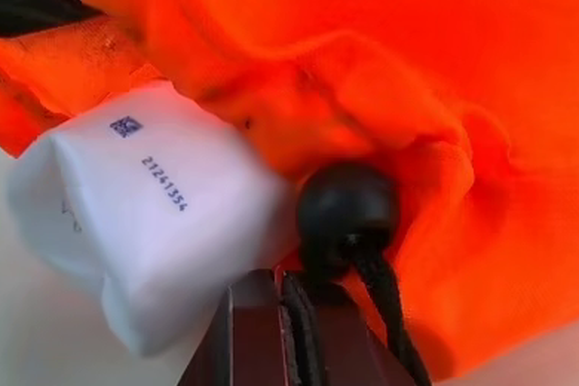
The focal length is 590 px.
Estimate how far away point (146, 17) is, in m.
0.084
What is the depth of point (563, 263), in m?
0.089
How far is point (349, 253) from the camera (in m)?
0.083
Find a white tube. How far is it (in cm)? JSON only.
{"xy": [141, 207], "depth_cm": 8.4}
